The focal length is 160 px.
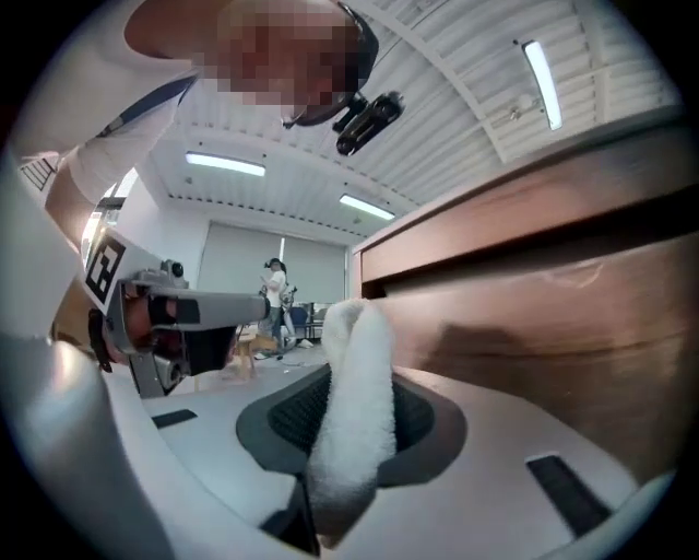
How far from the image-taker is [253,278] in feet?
11.527

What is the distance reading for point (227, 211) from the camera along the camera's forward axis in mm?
3048

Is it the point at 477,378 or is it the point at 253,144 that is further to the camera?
the point at 253,144

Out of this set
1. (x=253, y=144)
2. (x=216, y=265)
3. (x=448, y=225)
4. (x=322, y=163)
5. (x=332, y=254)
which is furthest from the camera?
(x=332, y=254)

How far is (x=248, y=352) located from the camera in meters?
1.073

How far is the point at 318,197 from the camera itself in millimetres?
3154

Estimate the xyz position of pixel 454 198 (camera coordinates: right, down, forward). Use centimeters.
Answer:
(9.4, -7.9, 13.3)

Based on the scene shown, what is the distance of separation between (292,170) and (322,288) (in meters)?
2.856

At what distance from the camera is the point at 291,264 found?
13.086 feet

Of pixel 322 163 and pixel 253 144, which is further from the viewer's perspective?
pixel 322 163

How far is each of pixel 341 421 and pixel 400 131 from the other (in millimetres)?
2746

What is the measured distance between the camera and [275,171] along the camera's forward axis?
7.747 ft

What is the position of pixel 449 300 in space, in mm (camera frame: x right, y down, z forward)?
(88, 17, 142)

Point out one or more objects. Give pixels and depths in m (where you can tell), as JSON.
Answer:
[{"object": "cloth", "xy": [356, 405], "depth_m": 0.074}, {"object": "door", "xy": [546, 317]}]

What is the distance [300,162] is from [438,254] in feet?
8.880

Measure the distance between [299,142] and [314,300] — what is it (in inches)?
133.48

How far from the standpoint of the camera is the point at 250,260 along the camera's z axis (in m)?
3.498

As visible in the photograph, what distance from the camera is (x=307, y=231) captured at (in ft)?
13.295
